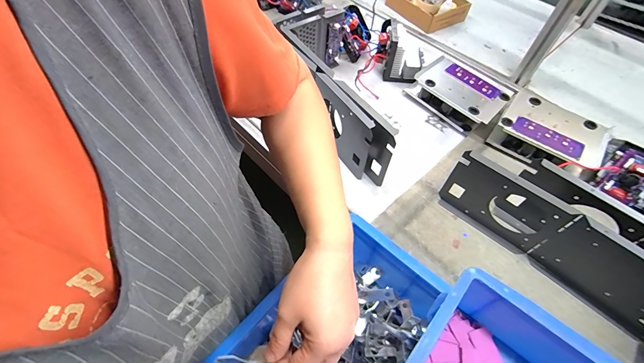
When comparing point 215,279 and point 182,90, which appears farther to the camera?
point 215,279

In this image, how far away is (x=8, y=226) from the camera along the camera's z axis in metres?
0.145

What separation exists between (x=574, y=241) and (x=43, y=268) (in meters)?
0.657

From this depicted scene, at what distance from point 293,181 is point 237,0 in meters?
0.153

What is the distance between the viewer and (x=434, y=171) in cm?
68.7

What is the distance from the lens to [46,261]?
0.520 feet

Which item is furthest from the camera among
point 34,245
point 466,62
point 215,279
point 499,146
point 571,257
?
point 466,62

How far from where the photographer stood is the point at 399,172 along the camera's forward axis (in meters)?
0.683

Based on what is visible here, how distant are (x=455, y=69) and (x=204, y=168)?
29.35 inches

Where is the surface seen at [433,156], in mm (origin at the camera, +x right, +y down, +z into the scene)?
(252, -57, 718)

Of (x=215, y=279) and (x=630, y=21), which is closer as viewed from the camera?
(x=215, y=279)

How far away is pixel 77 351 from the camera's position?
18.1 cm

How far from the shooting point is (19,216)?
146 mm

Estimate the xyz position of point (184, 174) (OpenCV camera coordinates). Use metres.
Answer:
(-0.091, -0.005, 0.209)

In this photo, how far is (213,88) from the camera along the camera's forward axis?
228 millimetres

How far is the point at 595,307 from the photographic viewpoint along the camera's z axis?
21.05 inches

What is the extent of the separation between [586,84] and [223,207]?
1.072 meters

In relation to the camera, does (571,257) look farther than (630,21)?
No

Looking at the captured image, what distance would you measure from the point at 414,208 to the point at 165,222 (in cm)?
51.4

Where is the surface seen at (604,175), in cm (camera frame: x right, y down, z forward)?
(56.8, -1.2, 63.8)

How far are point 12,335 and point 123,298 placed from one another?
0.050 meters

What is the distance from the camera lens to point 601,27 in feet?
3.443

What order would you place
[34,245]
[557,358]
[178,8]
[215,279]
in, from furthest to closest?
[557,358]
[215,279]
[178,8]
[34,245]
